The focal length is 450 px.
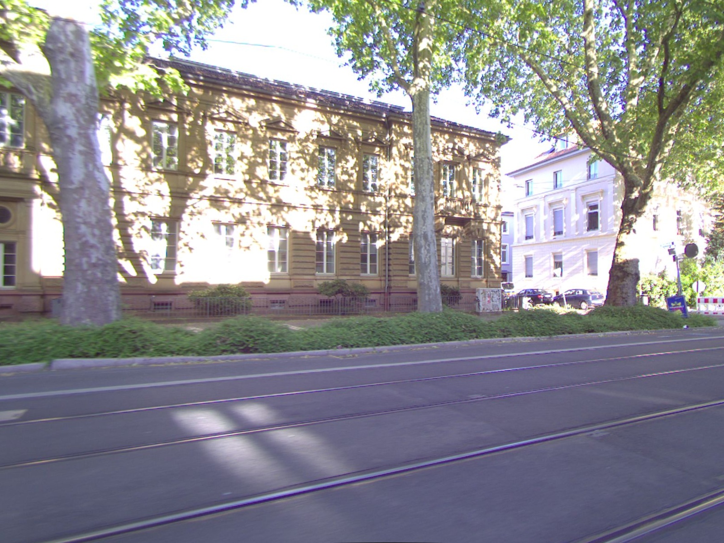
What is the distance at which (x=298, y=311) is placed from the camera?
1891 centimetres

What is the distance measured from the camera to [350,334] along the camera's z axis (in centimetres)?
1117

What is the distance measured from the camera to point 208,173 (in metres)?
20.7

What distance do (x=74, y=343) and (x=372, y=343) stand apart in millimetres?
6177

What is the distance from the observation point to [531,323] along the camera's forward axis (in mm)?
13607

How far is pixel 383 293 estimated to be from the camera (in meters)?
24.1

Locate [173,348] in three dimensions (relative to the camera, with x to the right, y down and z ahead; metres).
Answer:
(-3.84, 1.52, 9.42)

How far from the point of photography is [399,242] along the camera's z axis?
2436cm

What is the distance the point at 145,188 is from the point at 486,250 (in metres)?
18.5

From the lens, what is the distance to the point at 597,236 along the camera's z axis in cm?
3430

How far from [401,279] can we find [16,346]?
707 inches

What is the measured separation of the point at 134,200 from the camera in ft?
64.2

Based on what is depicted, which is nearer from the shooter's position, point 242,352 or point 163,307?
point 242,352

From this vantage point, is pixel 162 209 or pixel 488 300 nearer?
pixel 162 209

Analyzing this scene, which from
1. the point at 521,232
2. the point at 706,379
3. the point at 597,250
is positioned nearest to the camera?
the point at 706,379

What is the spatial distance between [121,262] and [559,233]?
109 feet

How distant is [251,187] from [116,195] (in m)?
5.58

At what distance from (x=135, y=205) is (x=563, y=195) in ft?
108

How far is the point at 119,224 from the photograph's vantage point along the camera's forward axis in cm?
1929

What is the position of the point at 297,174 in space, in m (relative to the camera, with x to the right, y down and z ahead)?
(-3.20, -4.64, 22.60)

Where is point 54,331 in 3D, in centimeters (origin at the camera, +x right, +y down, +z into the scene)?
(-580, 108, 884)

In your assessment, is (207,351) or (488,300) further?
(488,300)

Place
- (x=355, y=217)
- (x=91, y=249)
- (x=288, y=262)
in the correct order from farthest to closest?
(x=355, y=217)
(x=288, y=262)
(x=91, y=249)
